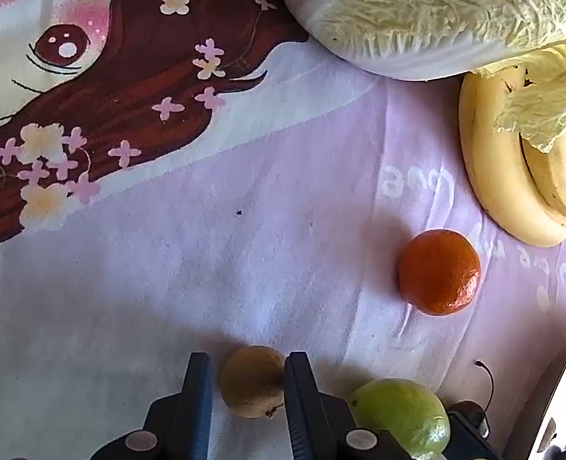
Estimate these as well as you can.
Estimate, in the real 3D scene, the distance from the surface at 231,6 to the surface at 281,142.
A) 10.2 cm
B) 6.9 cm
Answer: B
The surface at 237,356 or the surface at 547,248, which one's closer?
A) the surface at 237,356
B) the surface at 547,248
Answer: A
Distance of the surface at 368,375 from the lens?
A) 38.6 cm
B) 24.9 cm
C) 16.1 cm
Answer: C
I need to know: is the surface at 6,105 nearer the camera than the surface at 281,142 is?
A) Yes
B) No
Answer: A
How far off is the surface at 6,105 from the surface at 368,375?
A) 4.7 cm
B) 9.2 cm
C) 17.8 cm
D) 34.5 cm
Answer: C
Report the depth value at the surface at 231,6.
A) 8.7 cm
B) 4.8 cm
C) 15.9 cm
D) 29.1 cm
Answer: C
